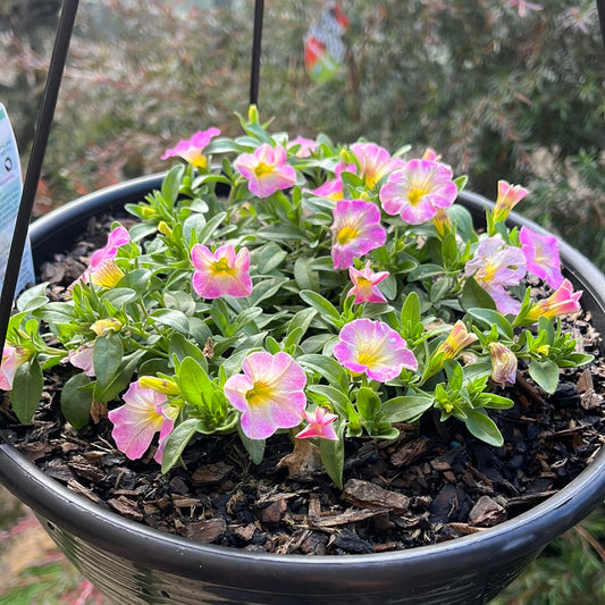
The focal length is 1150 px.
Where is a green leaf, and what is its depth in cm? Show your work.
Location: (334, 455)
Endpoints: (336, 486), (339, 422)
Size in pixels = √((339 - 336)² + (486 - 422)²) = 64 px
Actual size ≈ 2.4 cm
Distance from the camera = focal length × actual size / size in pixels = 1150 × 2.4 / 64 = 43.1 cm
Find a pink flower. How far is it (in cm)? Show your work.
Location: (268, 394)
Endpoints: (260, 438), (276, 353)
Size in pixels = √((276 - 260)² + (438 - 353)²) = 86 px
Actual size ≈ 3.1 cm
Distance from the camera = focal length × actual size / size in pixels = 1150 × 3.1 / 86 = 41.5 cm
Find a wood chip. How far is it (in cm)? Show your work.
Location: (374, 496)
Endpoints: (343, 489), (409, 505)
Size in pixels = √((409 - 343)² + (505 - 489)²) = 68 px
Actual size ≈ 2.6 cm
Distance from the camera = focal length × actual size / size in pixels = 1150 × 2.6 / 68 = 44.0 cm
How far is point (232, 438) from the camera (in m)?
0.460
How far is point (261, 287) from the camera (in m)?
0.498
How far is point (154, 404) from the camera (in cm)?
43.4
